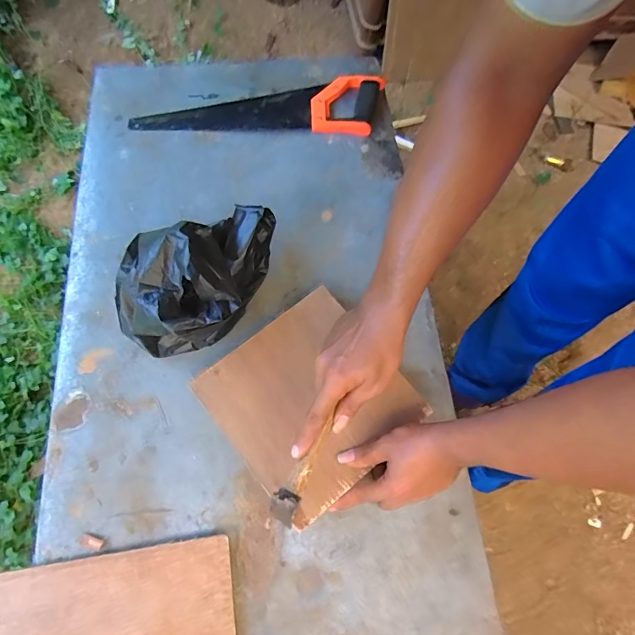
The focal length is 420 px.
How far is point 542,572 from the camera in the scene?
3.306 feet

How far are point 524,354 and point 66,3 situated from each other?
199.9 cm

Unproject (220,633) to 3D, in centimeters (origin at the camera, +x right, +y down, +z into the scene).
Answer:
(-10.6, 34.5, 45.9)

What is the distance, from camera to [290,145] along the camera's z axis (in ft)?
2.330

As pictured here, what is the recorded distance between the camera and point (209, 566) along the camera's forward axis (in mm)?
478

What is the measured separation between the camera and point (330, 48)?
1.587m

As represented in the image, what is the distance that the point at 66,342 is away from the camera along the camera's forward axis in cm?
57.0

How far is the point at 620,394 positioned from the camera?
0.306 metres

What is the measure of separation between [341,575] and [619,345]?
54.0 centimetres

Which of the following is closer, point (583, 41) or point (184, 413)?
point (583, 41)

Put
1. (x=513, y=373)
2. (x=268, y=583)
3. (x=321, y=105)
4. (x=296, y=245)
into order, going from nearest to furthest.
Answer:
(x=268, y=583) < (x=296, y=245) < (x=321, y=105) < (x=513, y=373)

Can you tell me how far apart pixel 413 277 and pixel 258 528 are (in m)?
0.350

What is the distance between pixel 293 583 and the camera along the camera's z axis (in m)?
0.487

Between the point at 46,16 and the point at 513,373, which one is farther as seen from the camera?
the point at 46,16

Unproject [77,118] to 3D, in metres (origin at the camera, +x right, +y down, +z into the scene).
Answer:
(-0.814, -0.673, 1.423)

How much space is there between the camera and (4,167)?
4.337ft

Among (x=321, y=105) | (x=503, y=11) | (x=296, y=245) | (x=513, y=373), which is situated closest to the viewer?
(x=503, y=11)

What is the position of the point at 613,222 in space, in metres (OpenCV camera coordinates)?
(0.419, -0.135, 0.597)

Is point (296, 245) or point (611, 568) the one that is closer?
point (296, 245)

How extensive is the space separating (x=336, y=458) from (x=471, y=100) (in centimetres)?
39.8

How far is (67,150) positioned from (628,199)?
1515mm

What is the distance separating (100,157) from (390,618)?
2.510 feet

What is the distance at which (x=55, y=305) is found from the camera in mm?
1137
